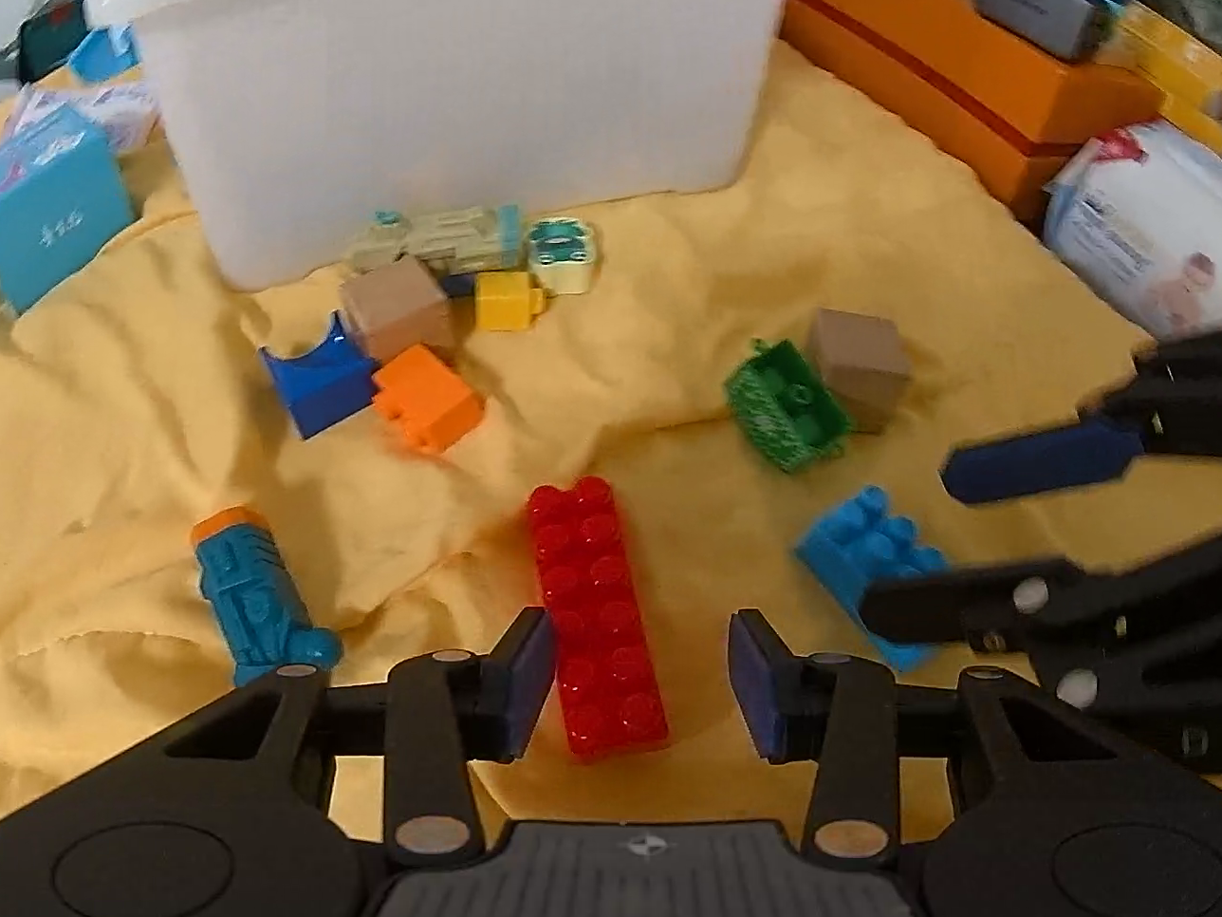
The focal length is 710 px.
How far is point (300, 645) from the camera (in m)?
0.156
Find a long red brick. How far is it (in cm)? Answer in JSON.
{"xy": [599, 618], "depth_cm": 16.7}
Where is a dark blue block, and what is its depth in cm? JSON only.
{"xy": [319, 381], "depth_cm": 20.7}
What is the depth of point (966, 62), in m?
0.319
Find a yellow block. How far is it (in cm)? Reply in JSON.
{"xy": [509, 300], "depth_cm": 23.9}
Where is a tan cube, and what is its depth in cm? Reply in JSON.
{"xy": [860, 366], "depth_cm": 21.4}
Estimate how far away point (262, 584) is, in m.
0.161
